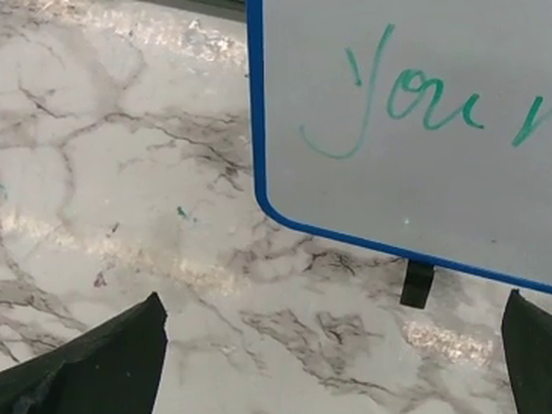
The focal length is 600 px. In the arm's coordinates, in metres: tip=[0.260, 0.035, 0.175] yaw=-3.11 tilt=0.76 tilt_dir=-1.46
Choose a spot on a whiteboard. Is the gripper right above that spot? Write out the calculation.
Whiteboard: at (551, 79)
Going straight down, the gripper lands at: (366, 243)
Offset right in the picture ~ 0.066 m
Offset up in the picture ~ 0.064 m
Picture right, in the arm's axes = (cos(yaw), sin(yaw)) = (cos(-3.11), sin(-3.11)) = (-1.000, -0.032)
Picture up, in the arm's axes = (-sin(yaw), cos(yaw)) = (0.032, -1.000)
Move = offset right * picture right + offset up * picture up = 0.066 * (-1.000, -0.032) + 0.064 * (0.032, -1.000) = (-0.064, -0.066) m
Goal = tip + move = (0.260, 0.035) + (-0.064, -0.066) = (0.196, -0.031) m
Distance to move = sqrt((-0.064)**2 + (-0.066)**2) = 0.092 m
Lined up (within 0.02 m)? 0.092 >= 0.02, so no
